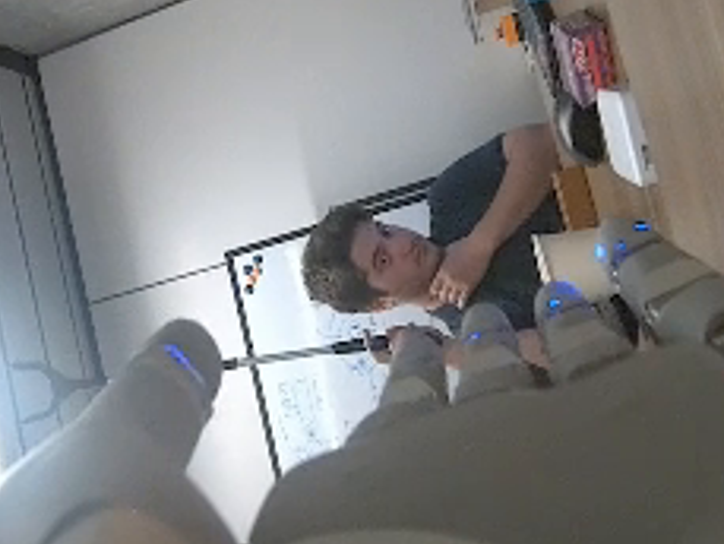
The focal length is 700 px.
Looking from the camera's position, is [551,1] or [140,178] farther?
[140,178]

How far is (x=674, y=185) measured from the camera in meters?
0.479

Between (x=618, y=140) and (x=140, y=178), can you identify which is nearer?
(x=618, y=140)

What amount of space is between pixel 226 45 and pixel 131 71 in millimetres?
368

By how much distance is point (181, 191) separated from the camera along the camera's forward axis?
238.7cm

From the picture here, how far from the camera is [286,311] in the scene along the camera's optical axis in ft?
7.038

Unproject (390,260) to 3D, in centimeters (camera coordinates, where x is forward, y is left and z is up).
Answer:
(147.9, -5.3, 2.5)

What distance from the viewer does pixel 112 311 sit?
246.3cm

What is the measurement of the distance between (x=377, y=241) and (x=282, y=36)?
1.102 m

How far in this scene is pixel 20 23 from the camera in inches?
84.70

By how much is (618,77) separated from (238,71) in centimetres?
182.7

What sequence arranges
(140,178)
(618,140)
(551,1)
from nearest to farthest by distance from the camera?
(618,140), (551,1), (140,178)

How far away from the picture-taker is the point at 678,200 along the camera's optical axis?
0.483 m

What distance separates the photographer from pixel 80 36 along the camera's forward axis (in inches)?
93.37

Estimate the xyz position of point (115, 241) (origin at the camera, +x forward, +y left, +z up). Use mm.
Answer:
(2447, 895, 103)

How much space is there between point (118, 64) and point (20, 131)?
1.323ft

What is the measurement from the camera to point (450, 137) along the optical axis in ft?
7.301

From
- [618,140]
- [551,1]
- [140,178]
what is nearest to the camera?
[618,140]

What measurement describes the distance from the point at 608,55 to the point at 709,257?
310 mm

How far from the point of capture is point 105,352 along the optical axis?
8.144 feet

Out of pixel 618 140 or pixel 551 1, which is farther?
pixel 551 1

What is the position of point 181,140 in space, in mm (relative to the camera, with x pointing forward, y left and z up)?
(2379, 638, 426)

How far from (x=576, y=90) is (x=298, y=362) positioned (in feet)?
5.008
